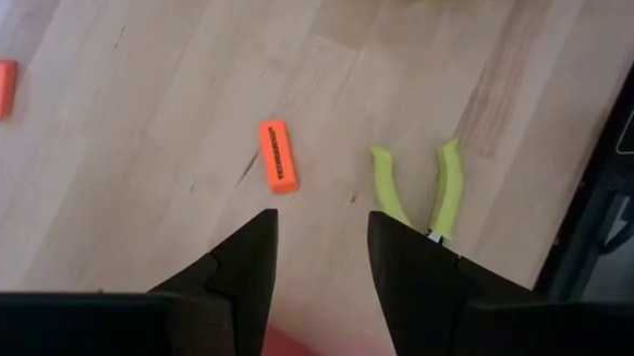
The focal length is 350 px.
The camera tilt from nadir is 4°.
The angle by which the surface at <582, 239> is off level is 3°.
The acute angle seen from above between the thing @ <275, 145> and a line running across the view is 77°.
